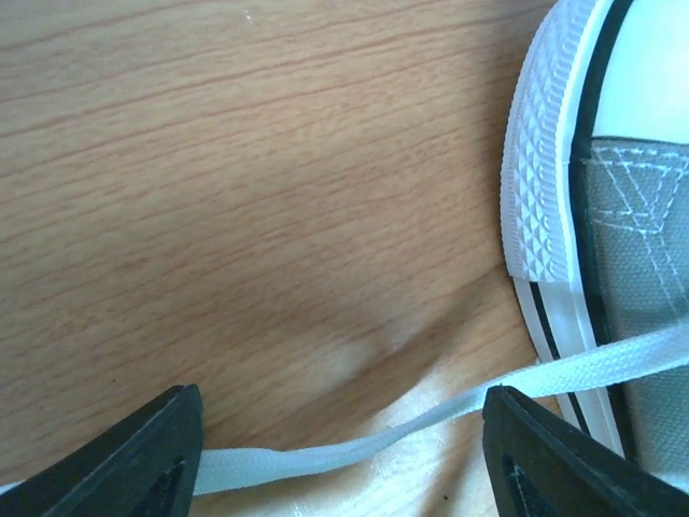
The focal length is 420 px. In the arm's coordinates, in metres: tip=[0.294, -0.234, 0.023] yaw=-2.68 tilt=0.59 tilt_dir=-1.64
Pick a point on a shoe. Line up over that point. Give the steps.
Shoe: at (594, 191)
Where the gripper would land: (325, 397)
Error right in the picture ≈ 0.058 m
Error up in the picture ≈ 0.052 m
Picture right, in the arm's axes = (cos(yaw), sin(yaw)) = (cos(-2.68), sin(-2.68)) = (-0.895, -0.445)
Picture up, in the arm's axes = (-sin(yaw), cos(yaw)) = (0.445, -0.895)
Move = error right × picture right + error up × picture up = 0.058 × (-0.895, -0.445) + 0.052 × (0.445, -0.895) = (-0.029, -0.072) m
Target = tip + move = (0.294, -0.234) + (-0.029, -0.072) = (0.265, -0.306) m
Length of the move = √((-0.029)² + (-0.072)²) = 0.078 m
Lined up already (within 0.02 m)? 0.078 ≥ 0.02, so no
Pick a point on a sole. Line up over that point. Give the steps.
Sole: at (539, 237)
Where the gripper would land: (325, 397)
Error right in the picture ≈ 0.054 m
Error up in the picture ≈ 0.041 m
Picture right, in the arm's axes = (cos(yaw), sin(yaw)) = (cos(-2.68), sin(-2.68)) = (-0.895, -0.445)
Picture up, in the arm's axes = (-sin(yaw), cos(yaw)) = (0.445, -0.895)
Move = error right × picture right + error up × picture up = 0.054 × (-0.895, -0.445) + 0.041 × (0.445, -0.895) = (-0.030, -0.061) m
Target = tip + move = (0.294, -0.234) + (-0.030, -0.061) = (0.264, -0.295) m
Length of the move = √((-0.030)² + (-0.061)²) = 0.068 m
Lined up already (within 0.02 m)? 0.068 ≥ 0.02, so no
